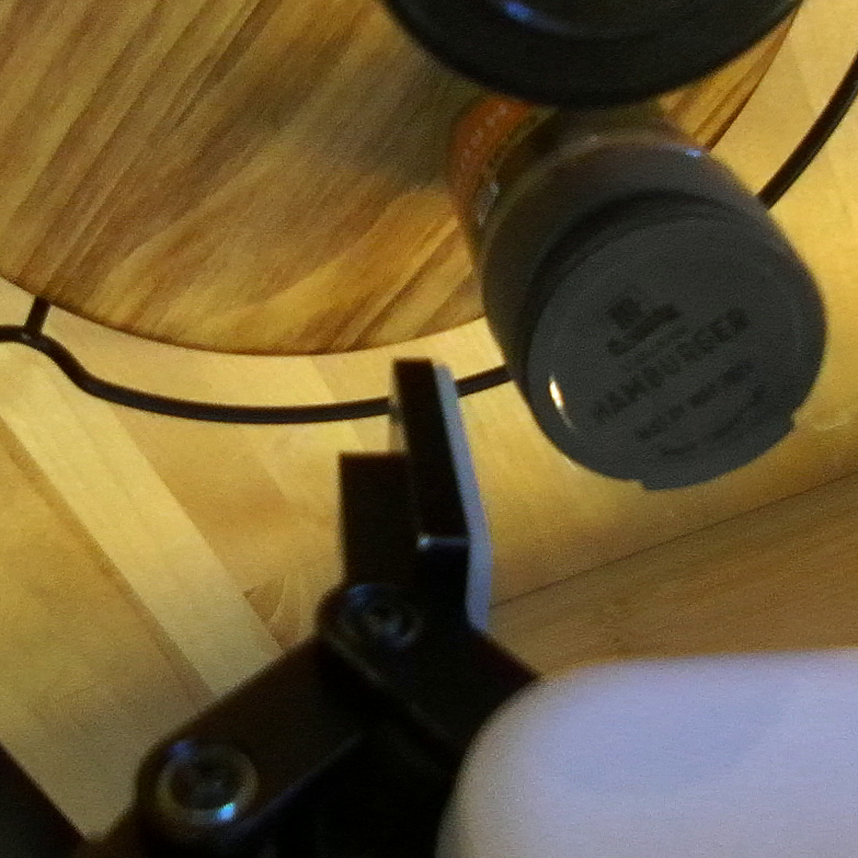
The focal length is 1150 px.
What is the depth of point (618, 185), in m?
0.153
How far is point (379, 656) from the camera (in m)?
0.101
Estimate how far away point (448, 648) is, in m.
0.102
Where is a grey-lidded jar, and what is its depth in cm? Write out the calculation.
Position in the image: (651, 301)
Opposite edges: (495, 335), (767, 213)
Size in the image = sqrt((767 - 495)**2 + (335 - 213)**2) = 298 px
Real size ~ 3.8 cm
Distance from the camera = focal length * real size / size in the image = 1150 * 3.8 / 298 = 14.7 cm
